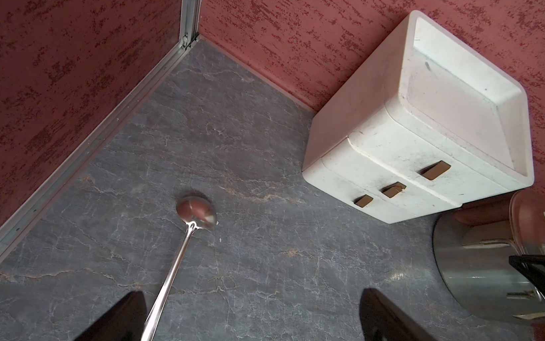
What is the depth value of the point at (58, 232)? Depth: 29.9cm.
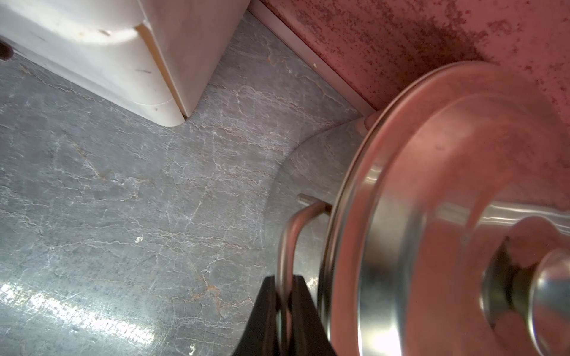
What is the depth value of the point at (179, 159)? Depth: 22.4cm.
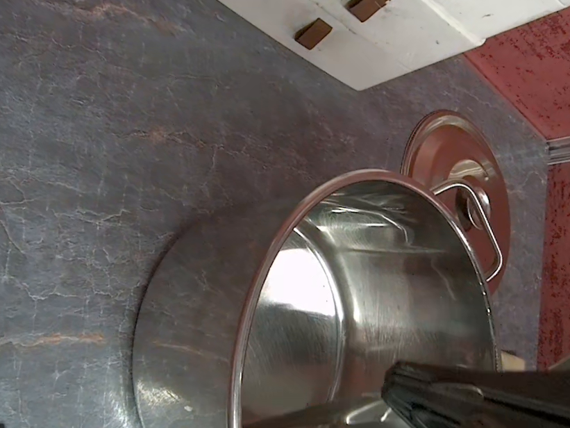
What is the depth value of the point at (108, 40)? Depth: 38.5cm.
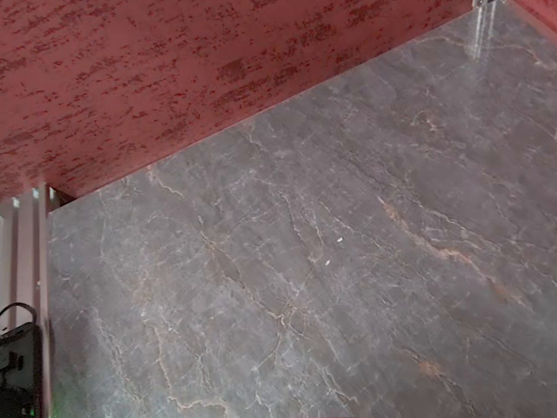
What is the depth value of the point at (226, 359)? Depth: 41.1cm.
